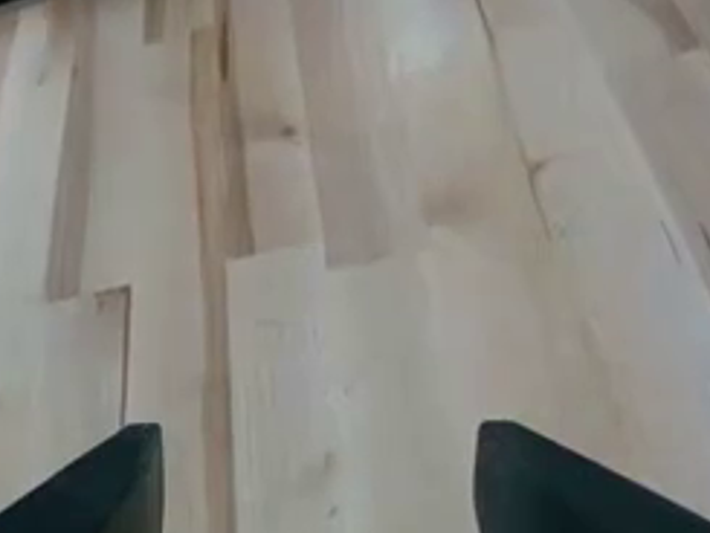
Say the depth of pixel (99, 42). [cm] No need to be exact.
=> 55 centimeters.
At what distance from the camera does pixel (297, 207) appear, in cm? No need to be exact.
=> 42 centimeters.
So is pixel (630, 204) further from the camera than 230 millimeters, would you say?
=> Yep.
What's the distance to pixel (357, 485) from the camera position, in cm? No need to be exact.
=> 32 centimeters.
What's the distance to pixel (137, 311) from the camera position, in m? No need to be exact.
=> 0.40 meters.
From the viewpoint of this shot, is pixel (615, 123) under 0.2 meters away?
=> Nope.
